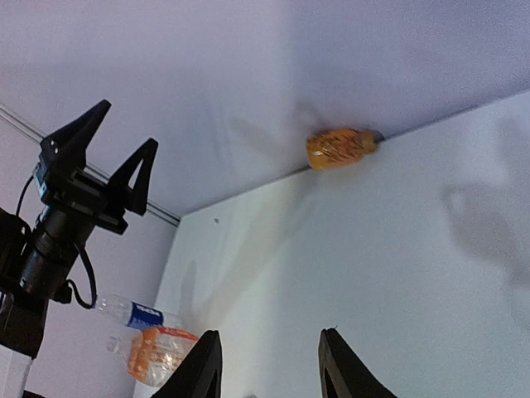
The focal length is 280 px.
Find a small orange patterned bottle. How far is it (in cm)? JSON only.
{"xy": [335, 148], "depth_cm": 45.6}
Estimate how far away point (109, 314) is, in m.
0.47
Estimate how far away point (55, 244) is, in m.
0.21
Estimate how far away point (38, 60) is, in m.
0.41
